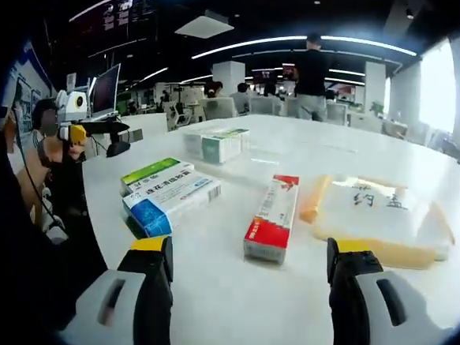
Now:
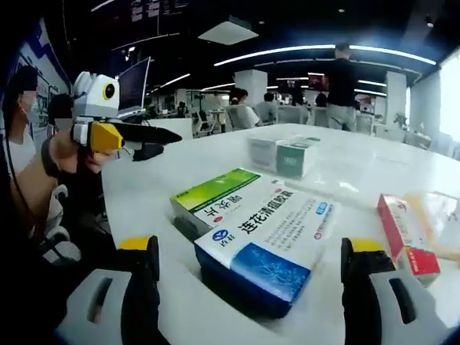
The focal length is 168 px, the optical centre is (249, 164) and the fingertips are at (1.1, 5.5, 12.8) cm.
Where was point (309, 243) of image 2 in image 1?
[175, 201]
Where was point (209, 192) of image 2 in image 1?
[142, 173]
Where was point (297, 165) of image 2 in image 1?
[215, 153]
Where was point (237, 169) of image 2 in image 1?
[168, 158]
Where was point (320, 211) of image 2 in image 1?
[199, 184]
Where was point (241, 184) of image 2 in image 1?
[164, 168]
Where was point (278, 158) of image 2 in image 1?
[203, 148]
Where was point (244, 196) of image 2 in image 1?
[160, 175]
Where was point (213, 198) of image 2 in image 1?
[142, 177]
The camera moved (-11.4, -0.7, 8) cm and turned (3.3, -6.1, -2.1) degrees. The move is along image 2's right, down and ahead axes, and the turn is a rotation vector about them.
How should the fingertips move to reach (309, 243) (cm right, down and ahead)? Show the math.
Same point in image 1: (175, 201)
Lens distortion: too large to triangulate
Estimated depth ≈ 10.8 cm
Right of the camera ≈ 4.4 cm
Down from the camera ≈ 5.8 cm
Offset = (right, down, depth) − fingertips = (4.4, 5.8, 10.8) − (1.1, 5.5, 12.8) = (3.3, 0.3, -2.0) cm
Is that point where the fingertips would close? maybe
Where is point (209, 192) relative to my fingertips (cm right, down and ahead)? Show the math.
Same point in image 1: (142, 173)
Lens distortion: too large to triangulate
Estimated depth ≈ 18.6 cm
Right of the camera = (x − centre x) × depth / focal length = (209 − 249) × 18.6 / 168 = -4.4 cm
Down from the camera = (y − centre y) × depth / focal length = (192 − 164) × 18.6 / 168 = 3.1 cm
Offset = (right, down, depth) − fingertips = (-4.4, 3.1, 18.6) − (1.1, 5.5, 12.8) = (-5.5, -2.4, 5.8) cm
Is that point where the fingertips would close? no
